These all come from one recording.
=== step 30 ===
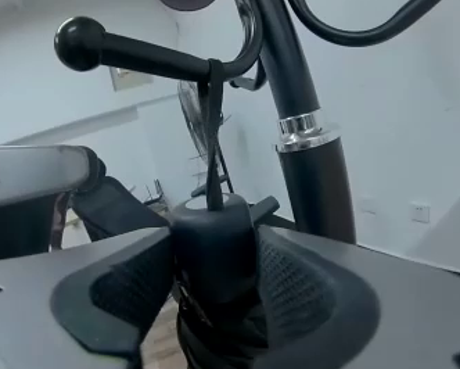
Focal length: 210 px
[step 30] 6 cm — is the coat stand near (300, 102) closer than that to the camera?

no

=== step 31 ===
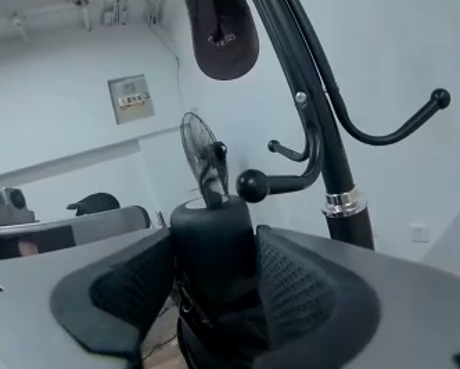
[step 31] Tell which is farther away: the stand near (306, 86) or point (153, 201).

That's point (153, 201).

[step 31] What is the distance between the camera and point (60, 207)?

Estimated at 198 cm.

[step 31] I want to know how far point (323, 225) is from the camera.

It's roughly 144 cm from the lens.

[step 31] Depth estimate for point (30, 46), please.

I'd estimate 154 cm.

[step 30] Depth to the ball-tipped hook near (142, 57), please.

About 7 cm.

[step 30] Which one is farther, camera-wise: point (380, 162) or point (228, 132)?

The farther one is point (228, 132).

